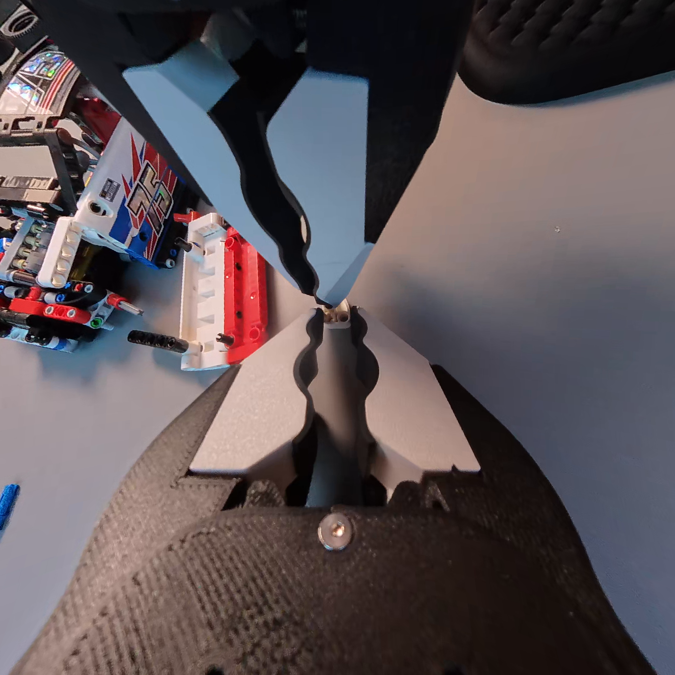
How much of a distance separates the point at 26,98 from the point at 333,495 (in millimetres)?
254

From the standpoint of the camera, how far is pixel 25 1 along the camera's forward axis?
0.561ft

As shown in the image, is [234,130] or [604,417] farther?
[604,417]

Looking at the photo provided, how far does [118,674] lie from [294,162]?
9.6 cm

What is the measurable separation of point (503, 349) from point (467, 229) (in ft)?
0.235

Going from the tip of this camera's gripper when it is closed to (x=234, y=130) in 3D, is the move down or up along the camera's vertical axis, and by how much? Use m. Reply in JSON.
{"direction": "up", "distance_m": 0.039}

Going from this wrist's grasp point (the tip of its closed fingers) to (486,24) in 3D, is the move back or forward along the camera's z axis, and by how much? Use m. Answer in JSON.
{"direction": "forward", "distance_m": 0.026}

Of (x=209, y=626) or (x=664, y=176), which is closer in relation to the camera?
(x=209, y=626)

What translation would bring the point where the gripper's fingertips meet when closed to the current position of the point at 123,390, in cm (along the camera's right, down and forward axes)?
(-12.7, 4.6, 1.6)

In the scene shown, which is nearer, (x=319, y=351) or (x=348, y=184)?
(x=348, y=184)

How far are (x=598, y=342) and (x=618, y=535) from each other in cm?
8.0

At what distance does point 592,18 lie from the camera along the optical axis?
16.3cm

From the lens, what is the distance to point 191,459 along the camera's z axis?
66 mm

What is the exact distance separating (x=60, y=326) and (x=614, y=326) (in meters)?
0.295

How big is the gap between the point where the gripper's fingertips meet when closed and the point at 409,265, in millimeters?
49

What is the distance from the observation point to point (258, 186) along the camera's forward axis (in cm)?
9.1

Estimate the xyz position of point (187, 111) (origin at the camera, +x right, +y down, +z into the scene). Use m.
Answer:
(-0.037, -0.056, 0.070)

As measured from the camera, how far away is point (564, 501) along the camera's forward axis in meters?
0.118

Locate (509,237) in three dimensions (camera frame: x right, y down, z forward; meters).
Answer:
(0.095, -0.055, 0.156)

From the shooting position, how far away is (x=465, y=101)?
0.619 ft

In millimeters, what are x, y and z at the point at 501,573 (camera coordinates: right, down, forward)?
(26, 38, 45)

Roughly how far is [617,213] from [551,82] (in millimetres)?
91

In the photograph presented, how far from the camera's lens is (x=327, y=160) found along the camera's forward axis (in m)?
0.068

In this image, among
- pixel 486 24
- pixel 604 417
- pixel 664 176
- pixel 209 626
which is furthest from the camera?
pixel 486 24

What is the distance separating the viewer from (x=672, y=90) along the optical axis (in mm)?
164

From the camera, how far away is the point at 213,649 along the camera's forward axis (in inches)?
1.50

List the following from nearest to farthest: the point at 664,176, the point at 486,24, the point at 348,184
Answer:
the point at 348,184
the point at 664,176
the point at 486,24
